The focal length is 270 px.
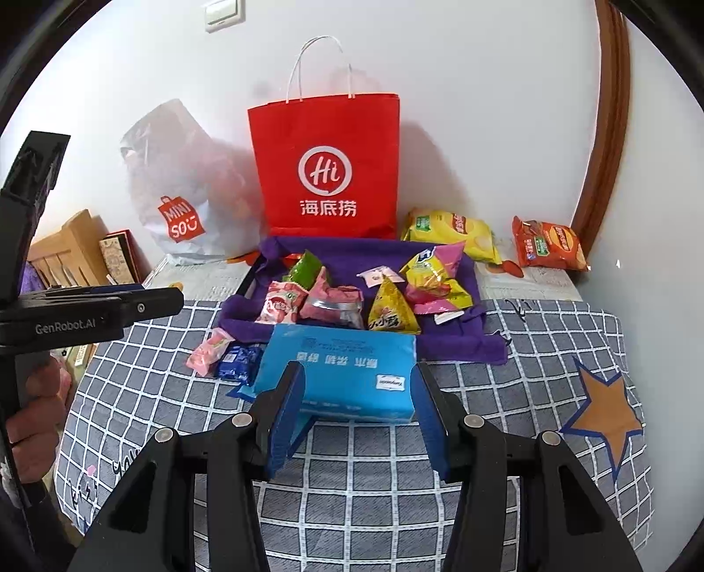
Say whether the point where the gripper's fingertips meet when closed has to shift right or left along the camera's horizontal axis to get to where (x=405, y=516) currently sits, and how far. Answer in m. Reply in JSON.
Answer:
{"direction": "right", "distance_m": 0.042}

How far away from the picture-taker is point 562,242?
44.0 centimetres

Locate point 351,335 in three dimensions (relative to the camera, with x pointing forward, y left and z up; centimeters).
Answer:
(27.3, 0.6, -3.7)

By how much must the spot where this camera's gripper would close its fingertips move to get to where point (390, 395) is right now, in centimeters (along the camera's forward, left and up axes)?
(10.0, -2.8, -4.8)

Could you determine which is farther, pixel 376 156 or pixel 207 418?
pixel 376 156

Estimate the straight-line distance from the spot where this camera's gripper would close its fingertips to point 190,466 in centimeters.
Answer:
8.8

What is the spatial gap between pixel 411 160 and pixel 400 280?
0.260m

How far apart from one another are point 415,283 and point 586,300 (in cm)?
50.7

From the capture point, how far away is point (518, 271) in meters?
0.446

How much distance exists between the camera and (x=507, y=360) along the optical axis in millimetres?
305

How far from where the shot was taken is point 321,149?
0.352 metres

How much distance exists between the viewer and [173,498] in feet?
0.139

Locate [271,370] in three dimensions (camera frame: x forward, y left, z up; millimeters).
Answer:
(246, 83, -68)

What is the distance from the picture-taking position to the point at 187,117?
0.302m

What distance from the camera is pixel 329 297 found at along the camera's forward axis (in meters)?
0.326

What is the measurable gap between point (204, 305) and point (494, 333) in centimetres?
42.8

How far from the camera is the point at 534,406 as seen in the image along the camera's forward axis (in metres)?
0.254

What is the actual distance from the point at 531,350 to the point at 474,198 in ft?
1.096

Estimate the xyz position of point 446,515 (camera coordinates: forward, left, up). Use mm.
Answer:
(181, -82, -198)

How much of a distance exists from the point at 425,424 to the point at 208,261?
51.2 centimetres

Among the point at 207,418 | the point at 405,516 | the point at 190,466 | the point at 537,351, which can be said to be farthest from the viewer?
the point at 537,351

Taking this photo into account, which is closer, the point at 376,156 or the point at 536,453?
the point at 536,453

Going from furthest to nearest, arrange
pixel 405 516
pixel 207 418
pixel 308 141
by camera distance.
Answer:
pixel 308 141, pixel 207 418, pixel 405 516

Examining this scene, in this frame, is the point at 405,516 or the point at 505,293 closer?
the point at 405,516

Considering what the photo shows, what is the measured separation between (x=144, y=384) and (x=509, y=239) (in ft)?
2.384

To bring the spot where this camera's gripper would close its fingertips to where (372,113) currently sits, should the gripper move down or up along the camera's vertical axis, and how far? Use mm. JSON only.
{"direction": "up", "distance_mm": 286}

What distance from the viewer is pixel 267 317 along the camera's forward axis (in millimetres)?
349
